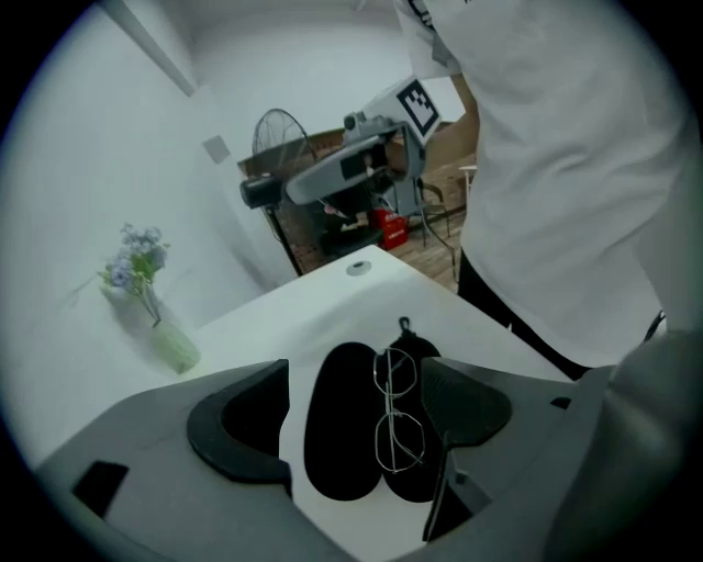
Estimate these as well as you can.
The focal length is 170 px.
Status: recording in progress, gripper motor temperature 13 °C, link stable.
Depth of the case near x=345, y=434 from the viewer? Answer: 13.3 cm
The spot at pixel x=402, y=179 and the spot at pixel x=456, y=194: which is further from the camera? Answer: the spot at pixel x=456, y=194
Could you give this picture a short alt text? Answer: Wrist-camera view of gray gripper jaws around wire-framed glasses and a black case on a white table.
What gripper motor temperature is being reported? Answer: The gripper motor temperature is reported as 13 °C.
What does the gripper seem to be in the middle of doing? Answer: It seems to be handling a pair of glasses and their black case on a white table.
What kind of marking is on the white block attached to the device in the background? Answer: A black-and-white square marker
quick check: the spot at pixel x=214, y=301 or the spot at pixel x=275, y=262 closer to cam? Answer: the spot at pixel x=214, y=301
